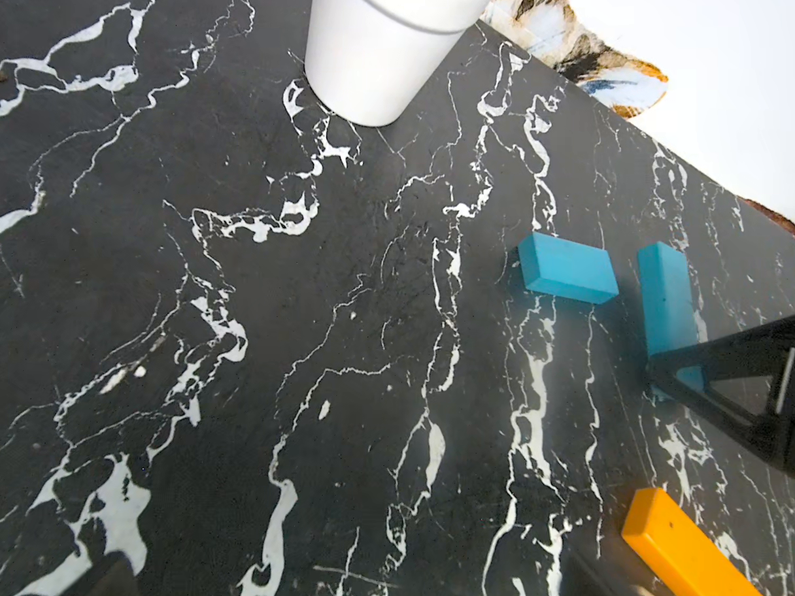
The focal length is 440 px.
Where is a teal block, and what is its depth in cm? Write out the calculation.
Position in the image: (569, 268)
Endpoints: (563, 297), (574, 242)
Size in pixels = √((574 - 563)² + (297 - 242)²) = 56 px
Actual size ≈ 3.2 cm
Depth = focal length · actual size / size in pixels = 440 · 3.2 / 56 = 25.1 cm
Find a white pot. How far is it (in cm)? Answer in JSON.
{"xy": [390, 12], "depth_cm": 19.8}
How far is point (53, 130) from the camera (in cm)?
19.3
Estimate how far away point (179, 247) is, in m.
0.19
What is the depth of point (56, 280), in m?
0.17
